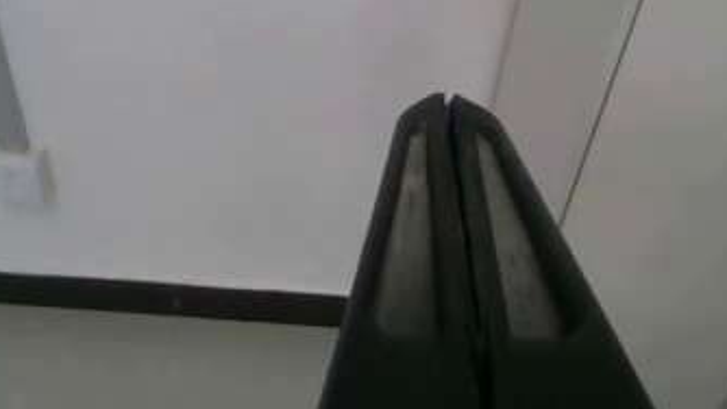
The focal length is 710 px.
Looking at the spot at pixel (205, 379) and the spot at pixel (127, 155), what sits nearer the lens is the spot at pixel (127, 155).
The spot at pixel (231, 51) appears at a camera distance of 729 mm.
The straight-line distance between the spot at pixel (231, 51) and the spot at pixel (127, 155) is 198 mm.
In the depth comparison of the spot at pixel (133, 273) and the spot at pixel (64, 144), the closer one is the spot at pixel (64, 144).
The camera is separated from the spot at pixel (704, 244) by 535 mm.
